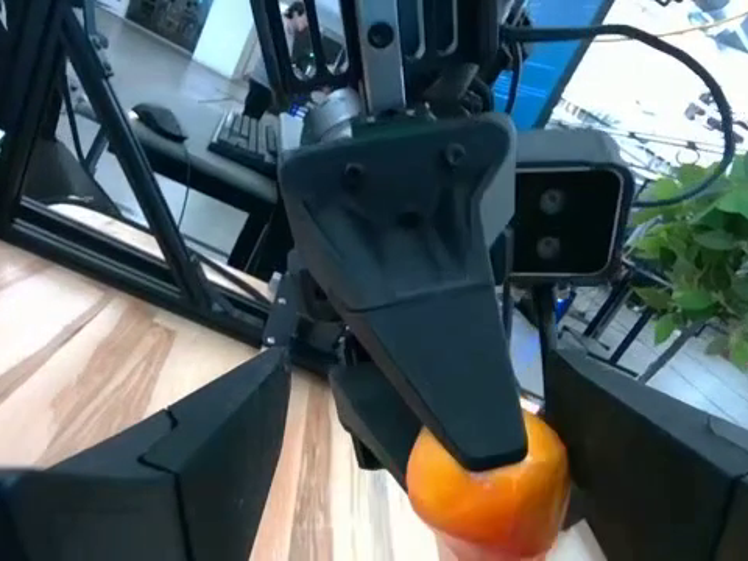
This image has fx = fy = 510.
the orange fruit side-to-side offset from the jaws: 1.0 cm to the right
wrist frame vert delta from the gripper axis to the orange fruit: 1.0 cm down
